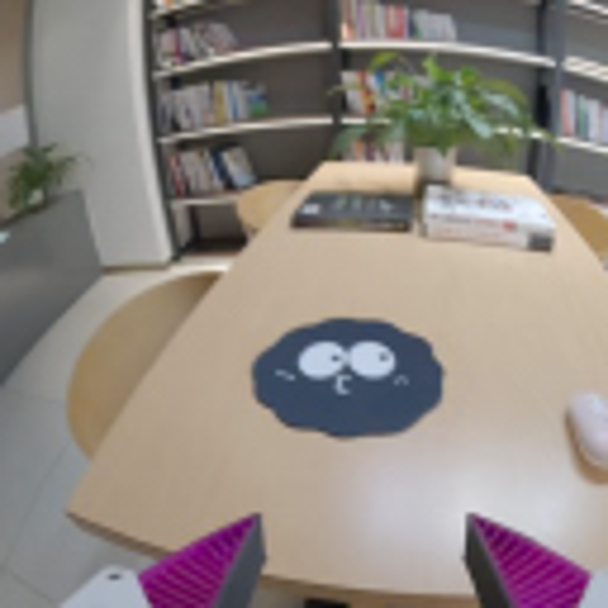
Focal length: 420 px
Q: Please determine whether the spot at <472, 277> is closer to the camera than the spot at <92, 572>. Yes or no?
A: Yes
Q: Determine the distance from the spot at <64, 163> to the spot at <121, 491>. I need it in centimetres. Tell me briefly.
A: 262 cm
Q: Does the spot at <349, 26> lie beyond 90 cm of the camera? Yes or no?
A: Yes
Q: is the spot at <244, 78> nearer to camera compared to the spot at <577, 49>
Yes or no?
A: No
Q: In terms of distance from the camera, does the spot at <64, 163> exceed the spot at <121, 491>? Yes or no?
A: Yes
